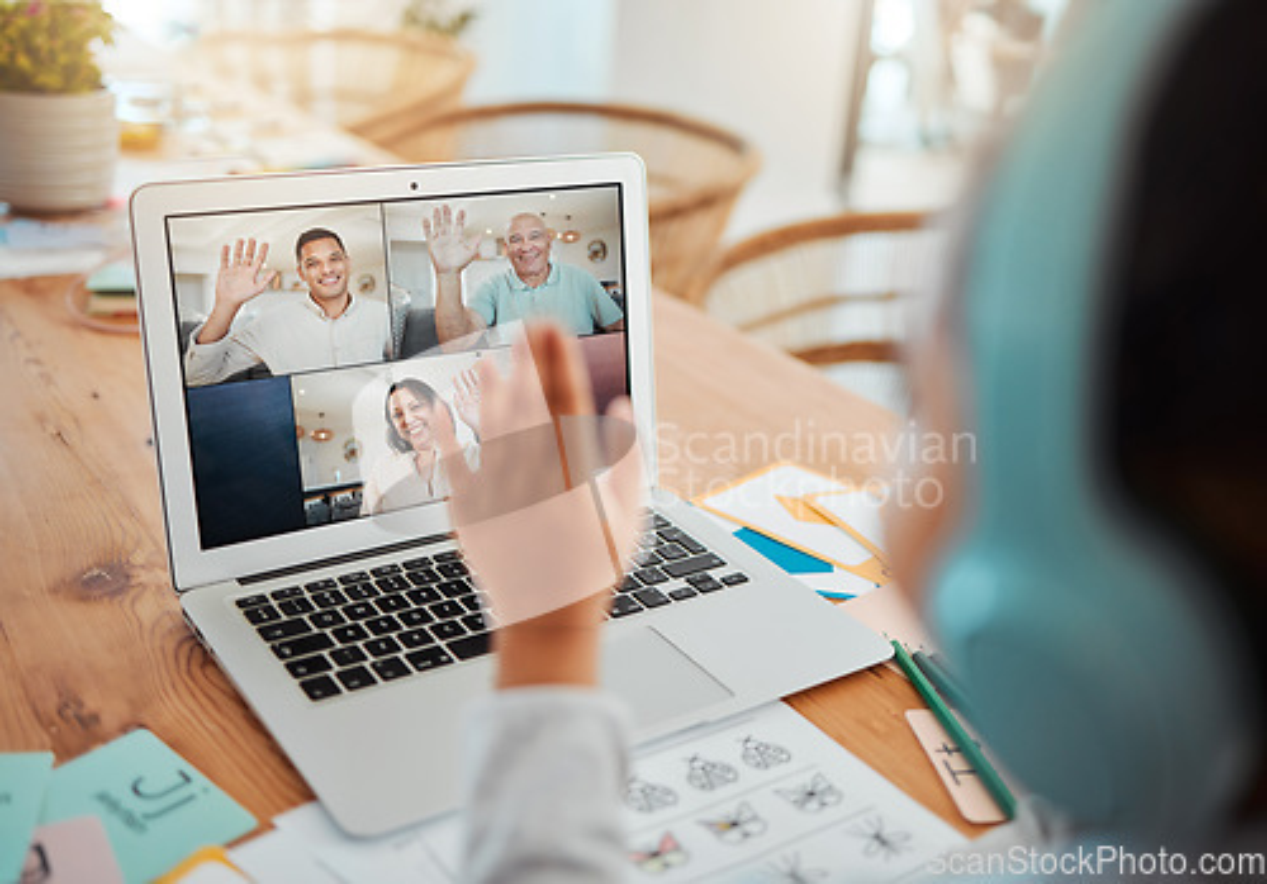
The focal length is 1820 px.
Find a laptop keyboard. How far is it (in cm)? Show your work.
Position in the image: (439, 611)
Opposite edges: (267, 642), (738, 571)
Span in the image = √((738 - 267)² + (642 - 571)²) = 476 px
Physical span ≈ 26.4 cm
Depth = focal length × physical span / span in the image = 1820 × 26.4 / 476 = 100.9 cm
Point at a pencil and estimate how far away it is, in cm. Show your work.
Position in the image: (956, 733)
Opposite edges: (890, 642), (1014, 814)
Span in the image = √((1014 - 890)² + (814 - 642)²) = 212 px
Physical span ≈ 10.6 cm
Depth = focal length × physical span / span in the image = 1820 × 10.6 / 212 = 91.0 cm
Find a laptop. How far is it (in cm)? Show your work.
Position in the image: (401, 571)
Opposite edges: (153, 186), (649, 738)
Span in the image = √((649 - 153)² + (738 - 186)²) = 742 px
Physical span ≈ 42.0 cm
Depth = focal length × physical span / span in the image = 1820 × 42.0 / 742 = 103.0 cm
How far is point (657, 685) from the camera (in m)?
0.974
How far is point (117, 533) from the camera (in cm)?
112.4
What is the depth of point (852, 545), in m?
1.159
